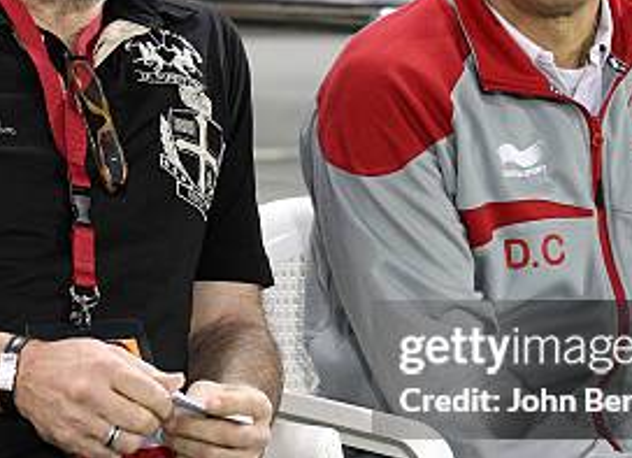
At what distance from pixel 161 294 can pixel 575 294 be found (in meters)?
0.52

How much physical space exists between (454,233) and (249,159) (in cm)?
24

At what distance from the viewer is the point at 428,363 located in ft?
14.7

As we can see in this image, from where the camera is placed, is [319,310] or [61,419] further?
[319,310]

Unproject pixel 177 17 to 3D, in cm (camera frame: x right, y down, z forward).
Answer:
(-15, -22, 454)

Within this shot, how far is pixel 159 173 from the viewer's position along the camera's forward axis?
432cm

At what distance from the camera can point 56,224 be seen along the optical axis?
4.17 metres

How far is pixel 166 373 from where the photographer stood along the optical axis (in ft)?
13.5

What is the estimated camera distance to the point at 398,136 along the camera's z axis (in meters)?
4.50

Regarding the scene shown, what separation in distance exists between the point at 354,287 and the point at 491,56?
0.97ft

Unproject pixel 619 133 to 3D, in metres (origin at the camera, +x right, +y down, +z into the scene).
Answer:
(0.33, -0.10, 4.70)

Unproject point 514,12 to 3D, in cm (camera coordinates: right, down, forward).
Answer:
(22, -24, 475)

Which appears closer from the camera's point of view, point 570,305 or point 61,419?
point 61,419

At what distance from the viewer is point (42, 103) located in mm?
4210

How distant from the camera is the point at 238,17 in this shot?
22.1 ft

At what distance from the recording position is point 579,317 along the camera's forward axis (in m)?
4.61

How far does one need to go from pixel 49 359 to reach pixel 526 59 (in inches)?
37.7

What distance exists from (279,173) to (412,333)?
253cm

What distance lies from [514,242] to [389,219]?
0.53 ft

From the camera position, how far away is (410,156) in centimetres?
449

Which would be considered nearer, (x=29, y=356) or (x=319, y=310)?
(x=29, y=356)
